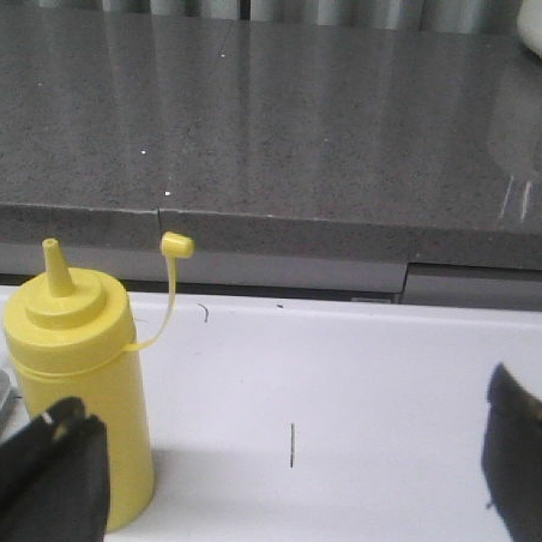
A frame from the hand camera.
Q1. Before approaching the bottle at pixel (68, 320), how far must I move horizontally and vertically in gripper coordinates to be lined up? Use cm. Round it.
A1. 10 centimetres left, 5 centimetres down.

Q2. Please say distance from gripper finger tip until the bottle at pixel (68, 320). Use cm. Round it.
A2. 19 centimetres.

